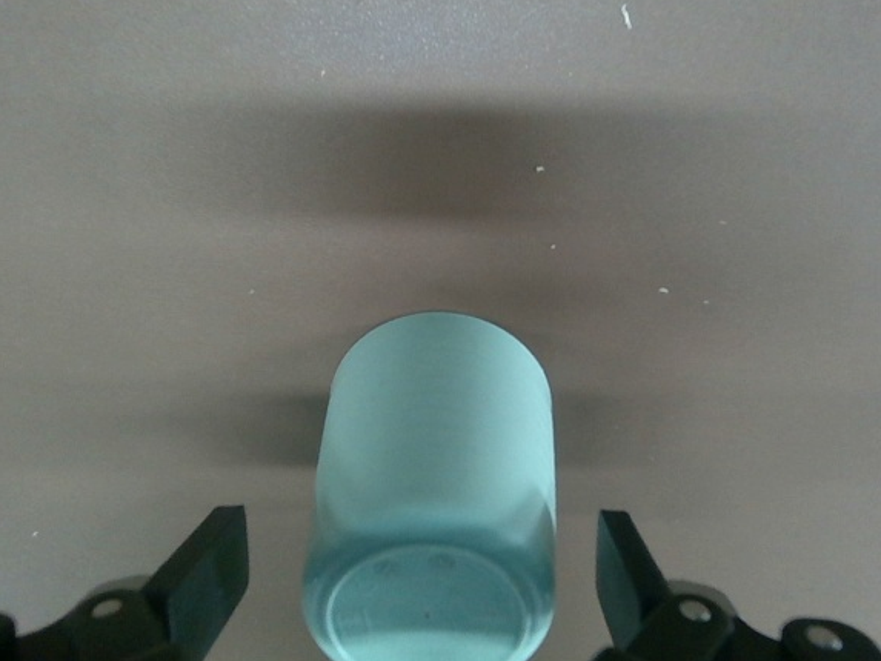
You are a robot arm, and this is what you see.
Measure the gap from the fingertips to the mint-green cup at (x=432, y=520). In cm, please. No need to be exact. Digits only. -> 5
